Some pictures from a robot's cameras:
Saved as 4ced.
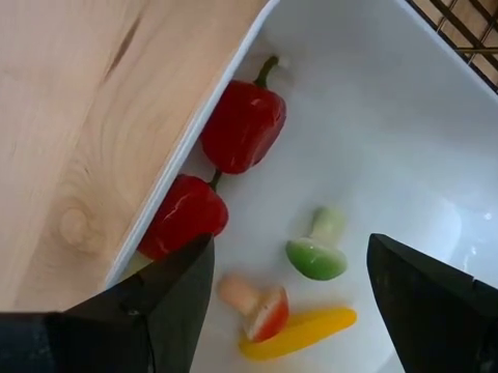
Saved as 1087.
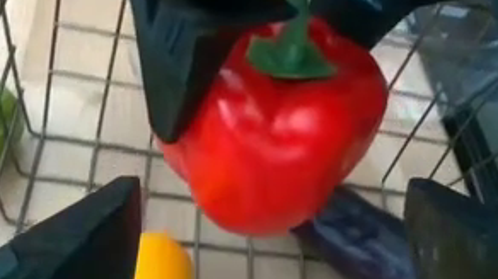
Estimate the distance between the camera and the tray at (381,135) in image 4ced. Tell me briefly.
I'd estimate 17.1cm.
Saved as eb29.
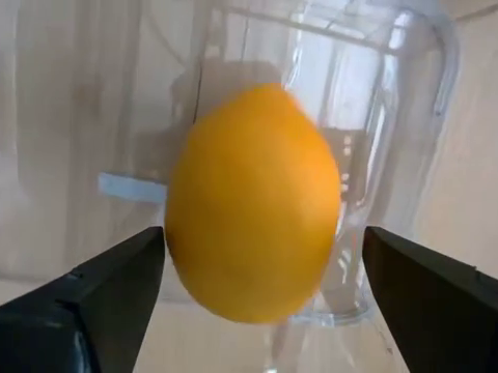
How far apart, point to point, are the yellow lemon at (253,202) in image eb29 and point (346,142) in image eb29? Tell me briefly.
My estimate is 6.6cm.
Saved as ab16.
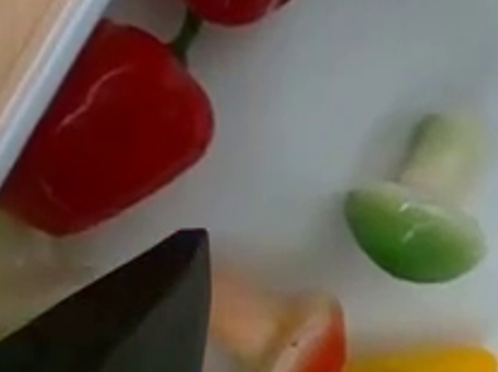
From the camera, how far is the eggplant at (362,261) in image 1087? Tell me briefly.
Its depth is about 27.9cm.
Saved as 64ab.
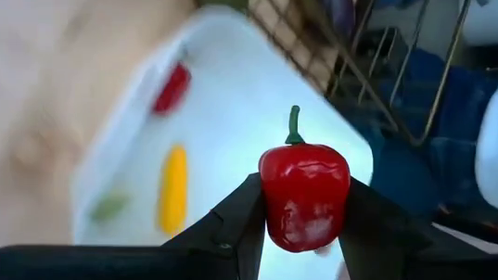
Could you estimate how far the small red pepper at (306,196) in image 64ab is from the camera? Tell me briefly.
Its depth is about 8.4cm.
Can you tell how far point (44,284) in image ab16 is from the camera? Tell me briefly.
15.6cm, roughly.
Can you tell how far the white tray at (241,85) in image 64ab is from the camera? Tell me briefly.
Around 24.8cm.
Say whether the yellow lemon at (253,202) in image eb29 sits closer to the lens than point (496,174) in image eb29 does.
Yes.
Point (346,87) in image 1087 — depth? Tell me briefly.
Estimated at 18.1cm.
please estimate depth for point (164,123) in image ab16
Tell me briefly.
Its depth is about 12.5cm.
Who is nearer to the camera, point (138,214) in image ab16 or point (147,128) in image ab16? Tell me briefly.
Point (147,128) in image ab16 is closest.
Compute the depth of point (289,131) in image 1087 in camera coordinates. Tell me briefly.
Point (289,131) in image 1087 sits about 17.0cm away.
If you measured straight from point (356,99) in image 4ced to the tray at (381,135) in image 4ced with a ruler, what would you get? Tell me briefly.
Close to 2.5cm.
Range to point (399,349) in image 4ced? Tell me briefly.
Somewhere near 7.4cm.
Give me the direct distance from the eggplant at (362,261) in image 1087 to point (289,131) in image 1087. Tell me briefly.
Around 13.3cm, point to point.
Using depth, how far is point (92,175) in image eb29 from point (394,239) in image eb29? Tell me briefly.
I'd say 12.4cm.
